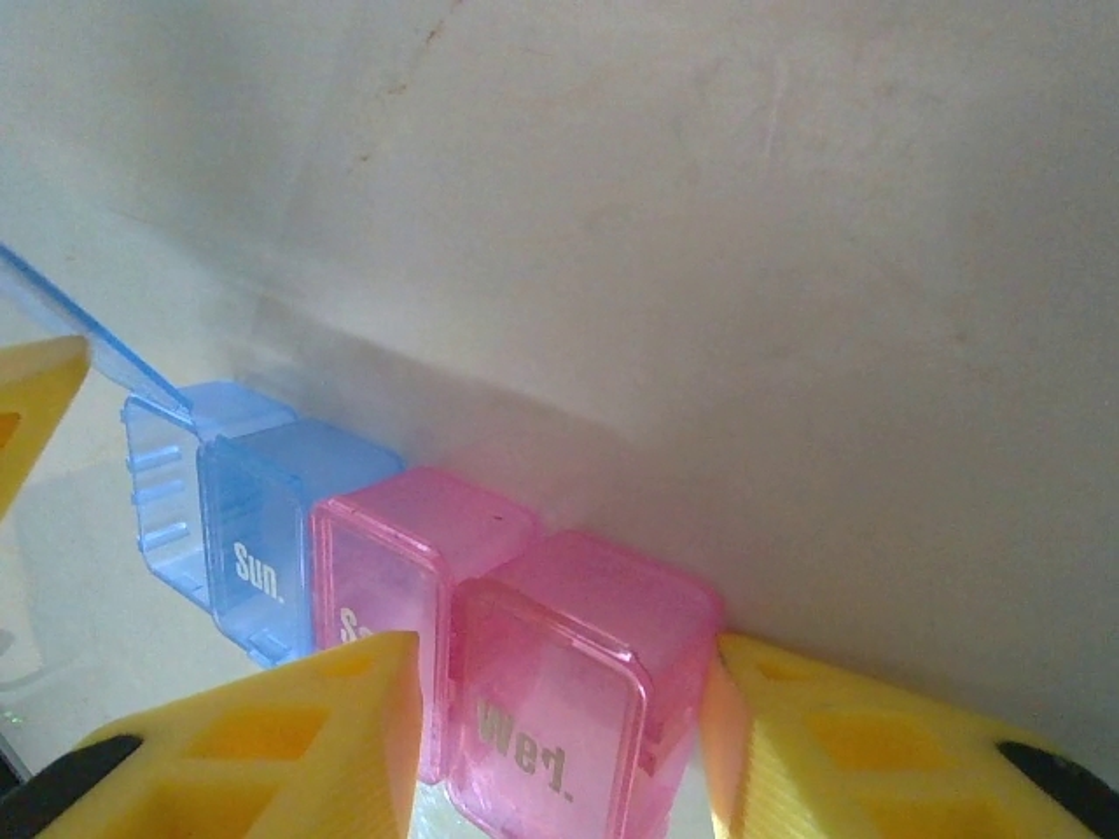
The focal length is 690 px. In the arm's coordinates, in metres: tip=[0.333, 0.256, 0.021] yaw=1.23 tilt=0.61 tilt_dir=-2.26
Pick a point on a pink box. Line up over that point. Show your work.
Pink box: at (577, 743)
Spot straight below the gripper: (565, 665)
Error right in the picture ≈ 0.010 m
Error up in the picture ≈ 0.001 m
Picture right, in the arm's axes = (cos(yaw), sin(yaw)) = (cos(1.23), sin(1.23)) = (0.334, 0.942)
Picture up, in the arm's axes = (-sin(yaw), cos(yaw)) = (-0.942, 0.334)
Move = error right * picture right + error up * picture up = 0.010 * (0.334, 0.942) + 0.001 * (-0.942, 0.334) = (0.002, 0.010) m
Goal = tip + move = (0.333, 0.256) + (0.002, 0.010) = (0.335, 0.266) m
Length of the move = sqrt(0.002^2 + 0.010^2) = 0.010 m
Lined up to begin with (within 0.02 m)? 0.010 < 0.02, so yes
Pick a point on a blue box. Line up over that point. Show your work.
Blue box: at (263, 525)
Spot straight below the gripper: (565, 665)
Error right in the picture ≈ -0.047 m
Error up in the picture ≈ 0.014 m
Picture right, in the arm's axes = (cos(yaw), sin(yaw)) = (cos(1.23), sin(1.23)) = (0.334, 0.942)
Picture up, in the arm's axes = (-sin(yaw), cos(yaw)) = (-0.942, 0.334)
Move = error right * picture right + error up * picture up = -0.047 * (0.334, 0.942) + 0.014 * (-0.942, 0.334) = (-0.029, -0.040) m
Goal = tip + move = (0.333, 0.256) + (-0.029, -0.040) = (0.304, 0.216) m
Length of the move = sqrt((-0.029)^2 + (-0.040)^2) = 0.049 m
Lined up to begin with (within 0.02 m)? 0.049 >= 0.02, so no
